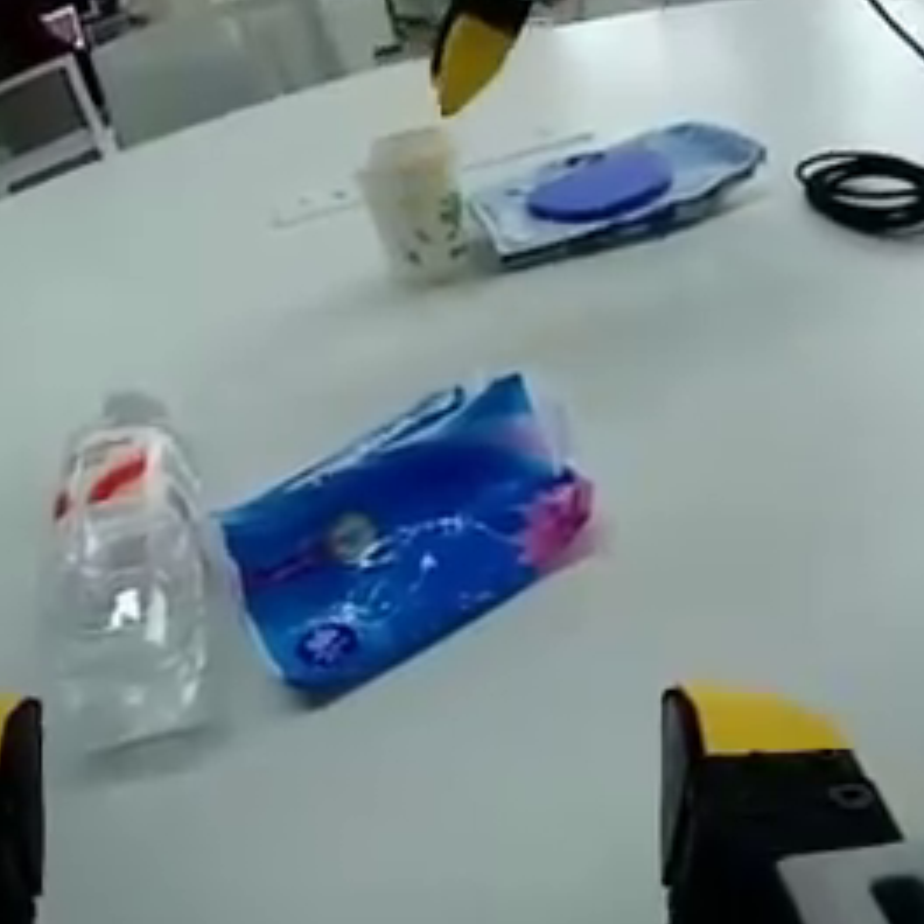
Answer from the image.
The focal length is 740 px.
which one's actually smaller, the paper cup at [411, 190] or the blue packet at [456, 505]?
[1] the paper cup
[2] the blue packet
[1]
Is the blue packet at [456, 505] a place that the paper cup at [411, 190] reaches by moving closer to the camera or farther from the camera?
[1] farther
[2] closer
[2]
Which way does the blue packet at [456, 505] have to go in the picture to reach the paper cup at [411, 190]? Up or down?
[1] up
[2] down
[1]
